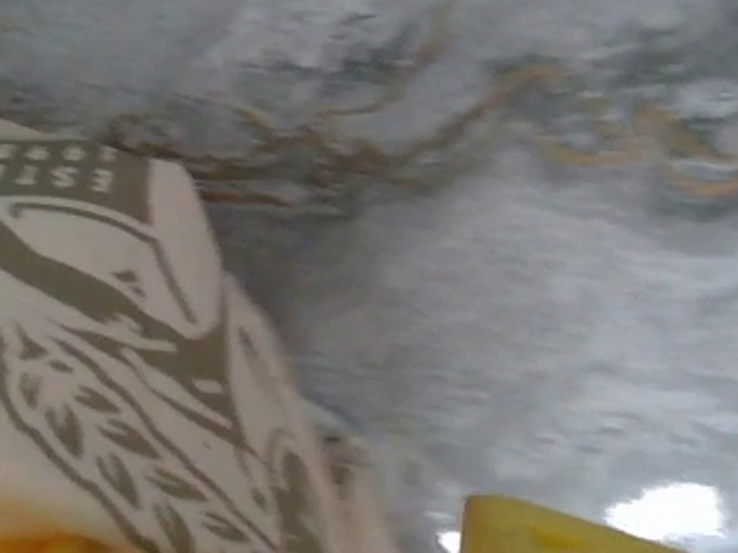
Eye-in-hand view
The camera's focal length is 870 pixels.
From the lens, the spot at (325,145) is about 15.9 cm away.
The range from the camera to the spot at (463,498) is 17.4 cm.
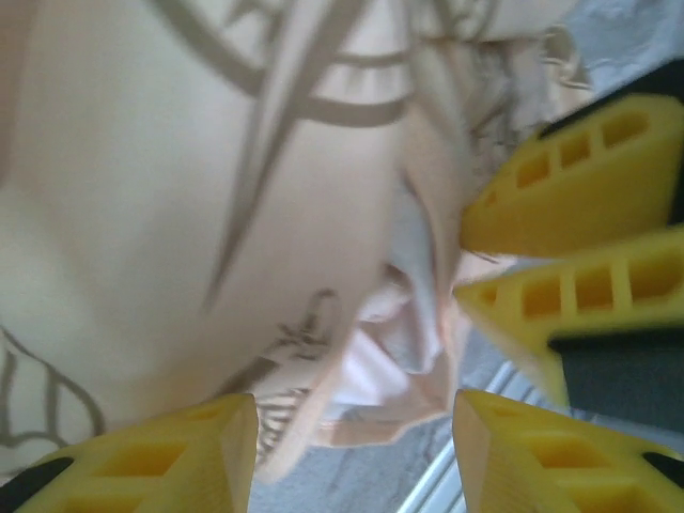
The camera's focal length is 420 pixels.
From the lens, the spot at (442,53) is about 10.9 cm away.
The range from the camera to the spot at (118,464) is 6.6 cm.
